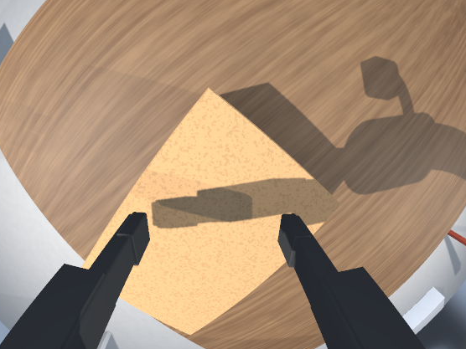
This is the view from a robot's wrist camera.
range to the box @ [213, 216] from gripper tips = 0.015 metres.
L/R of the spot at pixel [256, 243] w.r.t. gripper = Right.
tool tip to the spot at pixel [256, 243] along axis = 0.014 metres.
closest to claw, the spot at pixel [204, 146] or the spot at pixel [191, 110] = The spot at pixel [204, 146].
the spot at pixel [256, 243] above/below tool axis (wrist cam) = Down by 0.020 metres.
